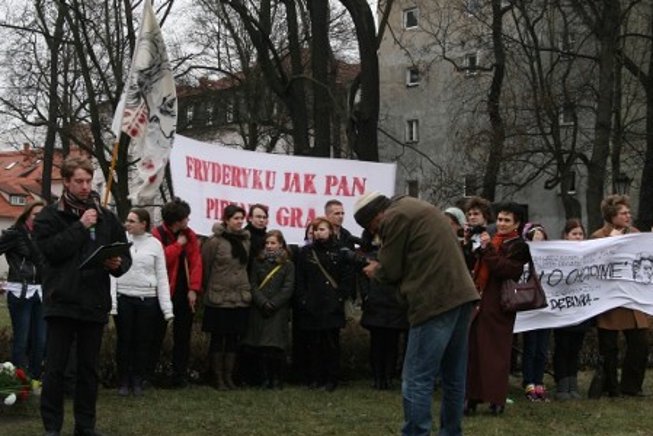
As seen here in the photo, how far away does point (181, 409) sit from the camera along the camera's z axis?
9765mm

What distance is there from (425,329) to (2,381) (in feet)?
13.1

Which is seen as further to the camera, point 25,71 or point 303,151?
point 25,71

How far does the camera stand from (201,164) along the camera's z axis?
1220cm

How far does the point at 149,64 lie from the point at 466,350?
539 centimetres

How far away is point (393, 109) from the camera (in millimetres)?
53464

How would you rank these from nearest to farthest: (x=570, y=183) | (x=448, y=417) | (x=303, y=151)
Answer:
1. (x=448, y=417)
2. (x=303, y=151)
3. (x=570, y=183)

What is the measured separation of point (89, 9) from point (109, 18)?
64cm

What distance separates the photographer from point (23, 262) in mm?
10858

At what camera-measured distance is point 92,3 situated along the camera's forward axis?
28990mm

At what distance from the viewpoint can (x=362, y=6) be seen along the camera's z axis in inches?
781

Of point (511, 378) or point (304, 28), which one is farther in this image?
point (304, 28)

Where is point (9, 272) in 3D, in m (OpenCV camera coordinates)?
(-3.19, 0.55, 10.91)

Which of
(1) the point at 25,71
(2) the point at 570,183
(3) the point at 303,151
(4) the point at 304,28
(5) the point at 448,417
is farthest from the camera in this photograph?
(2) the point at 570,183

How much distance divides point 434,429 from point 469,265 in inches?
85.8

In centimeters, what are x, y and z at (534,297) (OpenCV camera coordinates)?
(185, 70, 979)

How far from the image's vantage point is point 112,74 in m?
29.4

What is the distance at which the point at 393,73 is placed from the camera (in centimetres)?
5321

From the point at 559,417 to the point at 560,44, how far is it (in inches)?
1176

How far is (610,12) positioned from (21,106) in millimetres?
16942

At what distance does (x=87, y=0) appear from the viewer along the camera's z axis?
1136 inches

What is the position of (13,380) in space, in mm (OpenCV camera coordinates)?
(-2692, 1397, 9331)

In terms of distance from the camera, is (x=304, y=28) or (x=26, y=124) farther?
(x=26, y=124)
